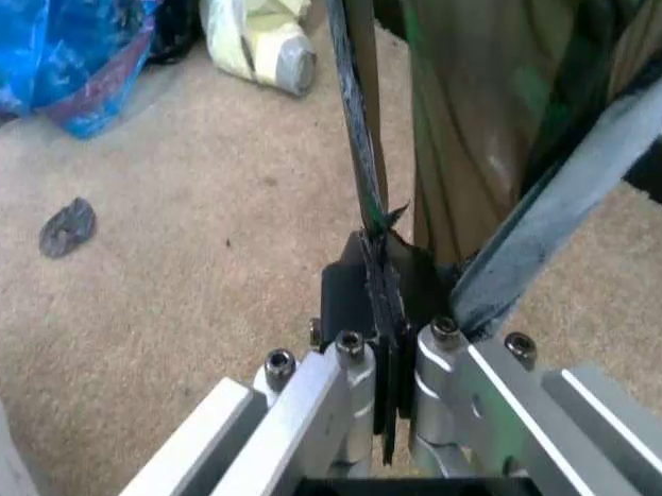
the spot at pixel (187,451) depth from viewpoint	6 cm
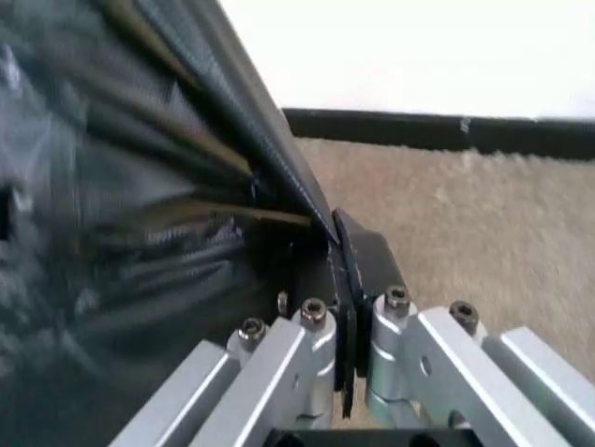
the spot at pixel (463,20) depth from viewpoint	34 cm
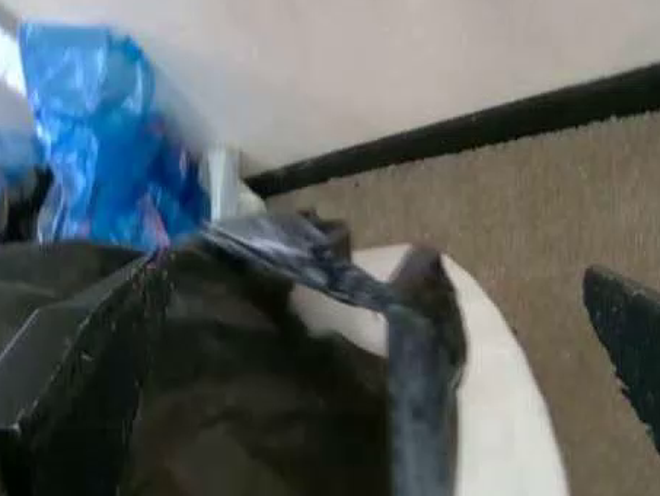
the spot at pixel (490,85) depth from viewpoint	59 cm
